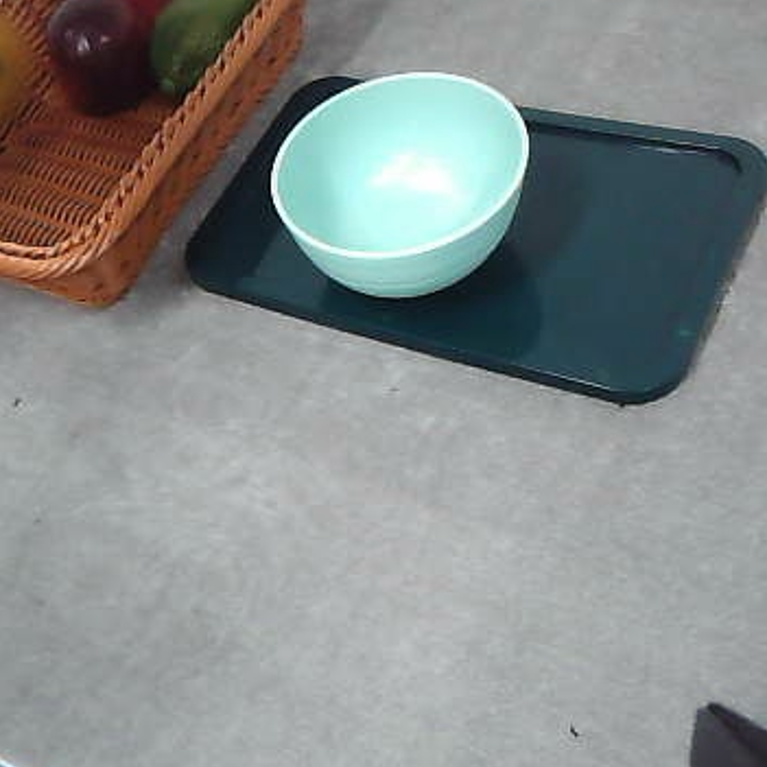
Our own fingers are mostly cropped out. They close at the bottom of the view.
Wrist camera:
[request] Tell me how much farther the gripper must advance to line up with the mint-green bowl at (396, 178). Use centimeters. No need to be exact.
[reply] 43cm.
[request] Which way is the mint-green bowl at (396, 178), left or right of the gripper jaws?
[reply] Right.
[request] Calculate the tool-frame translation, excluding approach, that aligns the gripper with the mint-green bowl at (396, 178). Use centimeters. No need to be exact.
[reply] Right 3cm, up 4cm.
